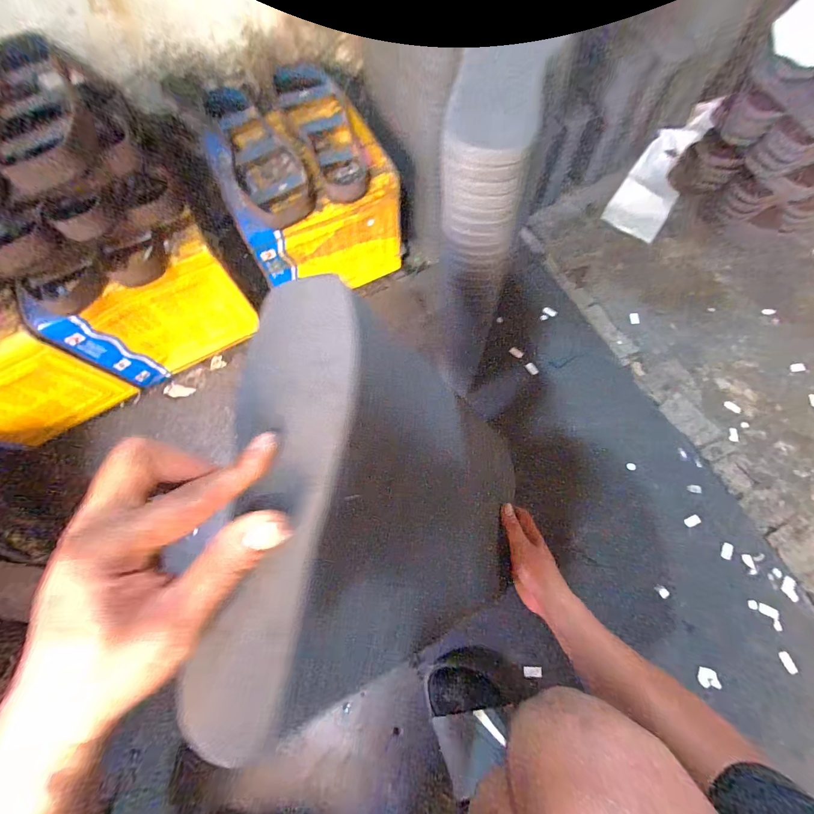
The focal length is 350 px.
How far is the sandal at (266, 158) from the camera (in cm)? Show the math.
Opposite edges: (217, 89), (297, 223)
True span ≈ 24.4 cm
Apparent span = √((297 − 217)² + (223 − 89)²) = 156 px
Depth = focal length × true span ÷ apparent span = 350 × 24.4 ÷ 156 = 54.7 cm
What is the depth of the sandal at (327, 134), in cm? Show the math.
Opposite edges: (286, 66), (360, 198)
True span ≈ 24.0 cm
Apparent span = √((360 − 286)² + (198 − 66)²) = 151 px
Depth = focal length × true span ÷ apparent span = 350 × 24.0 ÷ 151 = 55.6 cm
